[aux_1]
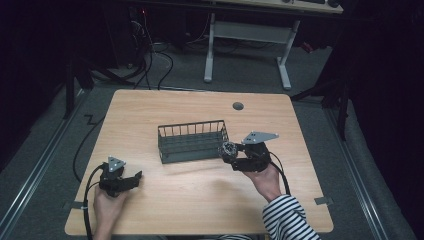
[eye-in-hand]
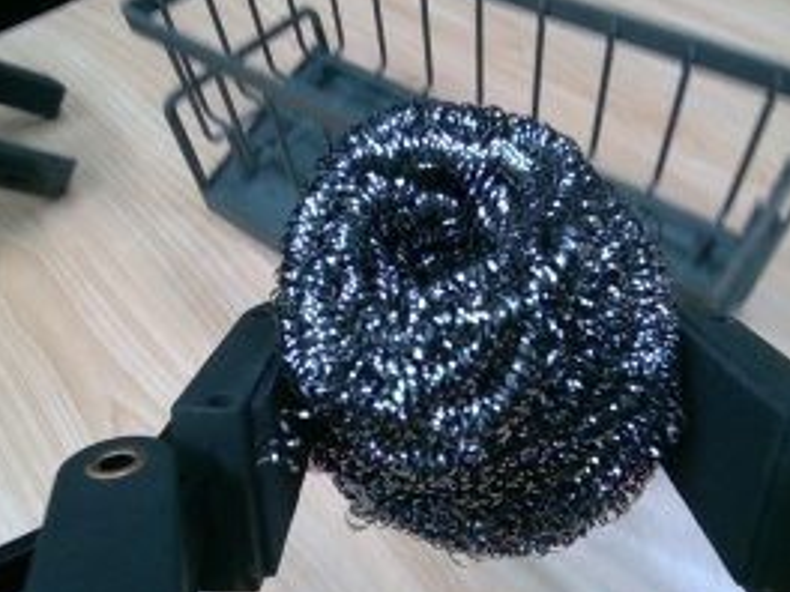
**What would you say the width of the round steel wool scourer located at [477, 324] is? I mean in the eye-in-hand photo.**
I'd put it at 51 mm.

